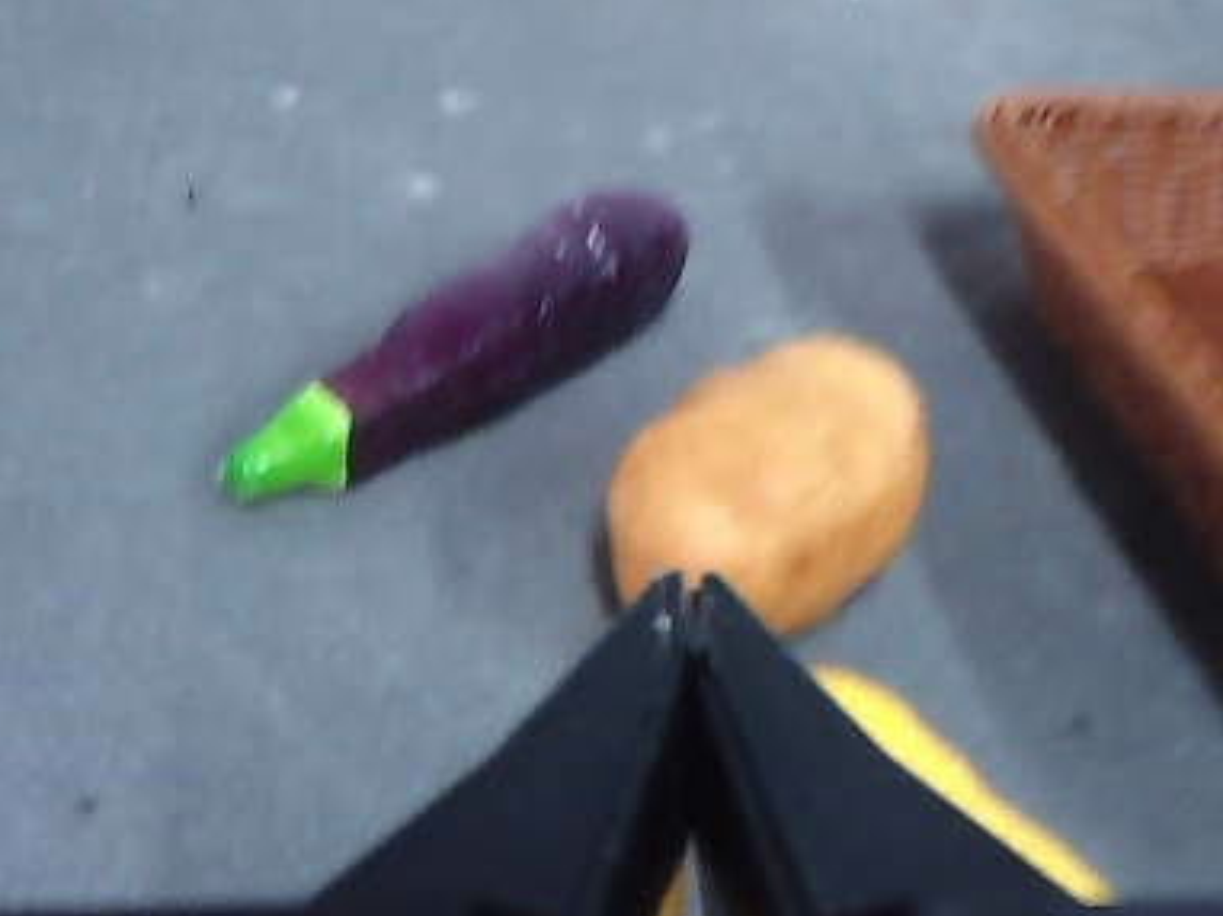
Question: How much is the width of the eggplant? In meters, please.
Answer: Approximately 0.037 m.

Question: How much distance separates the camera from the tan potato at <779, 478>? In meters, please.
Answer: Approximately 0.322 m.

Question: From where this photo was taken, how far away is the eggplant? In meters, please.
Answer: Approximately 0.402 m.

